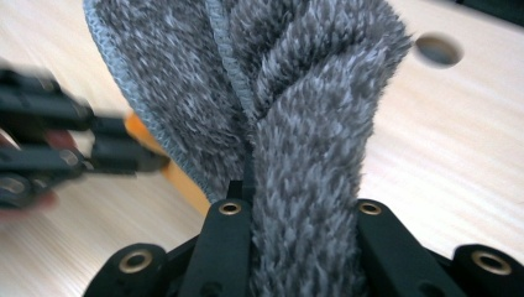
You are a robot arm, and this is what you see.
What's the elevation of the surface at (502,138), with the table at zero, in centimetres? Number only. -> 0.0
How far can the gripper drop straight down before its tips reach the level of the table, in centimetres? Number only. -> 11.0
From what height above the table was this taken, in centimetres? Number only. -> 21.3
